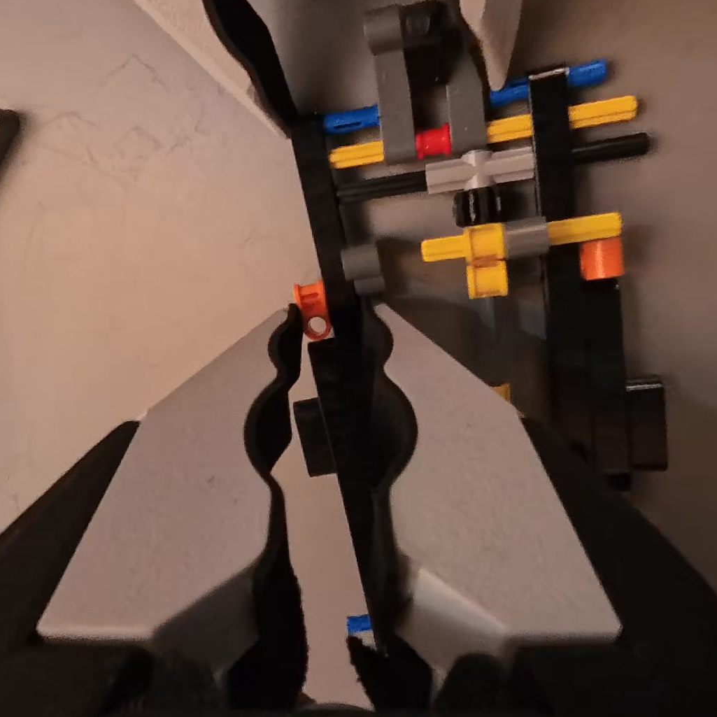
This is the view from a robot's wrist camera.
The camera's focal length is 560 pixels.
Looking through the camera, the surface at (262, 278) is about 16 cm away.
From where the picture was taken, the surface at (413, 21) is about 12 cm away.
The surface at (262, 278) and the surface at (587, 15) are 10 cm apart.
